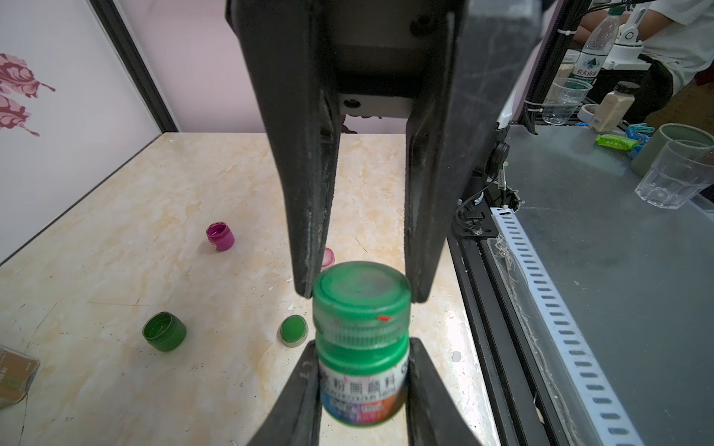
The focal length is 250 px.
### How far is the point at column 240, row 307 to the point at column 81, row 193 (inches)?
19.8 inches.

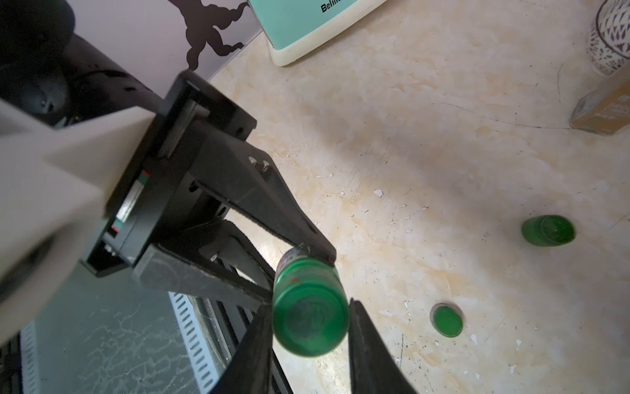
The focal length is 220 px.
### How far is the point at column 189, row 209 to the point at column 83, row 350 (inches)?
22.4 inches.

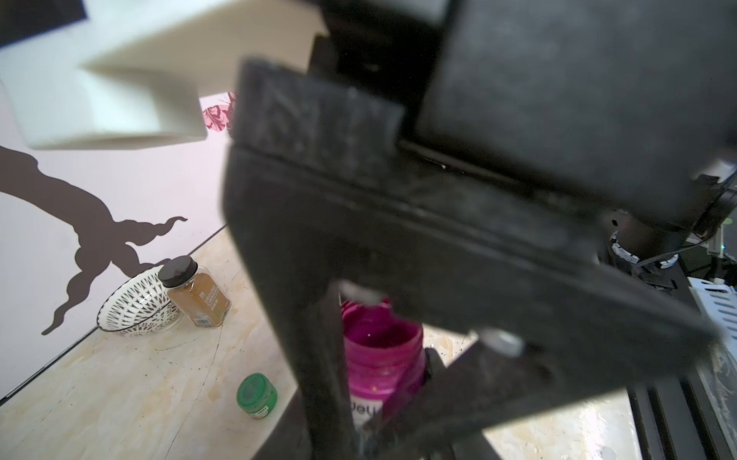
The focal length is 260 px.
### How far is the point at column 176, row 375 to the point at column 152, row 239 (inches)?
11.3 inches.

